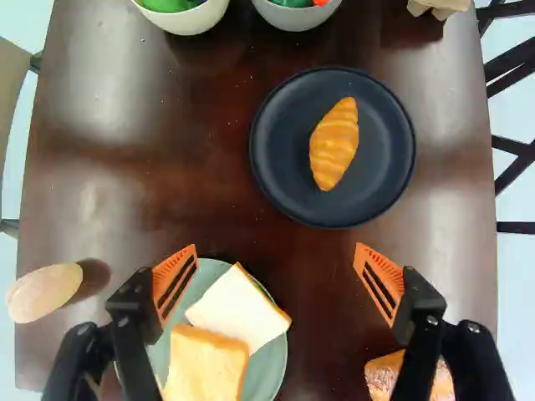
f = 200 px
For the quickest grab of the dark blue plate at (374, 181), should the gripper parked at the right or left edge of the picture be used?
Right.
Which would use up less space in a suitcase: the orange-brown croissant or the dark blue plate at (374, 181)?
The orange-brown croissant.
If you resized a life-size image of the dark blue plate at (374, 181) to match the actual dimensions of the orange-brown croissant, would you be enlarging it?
No.
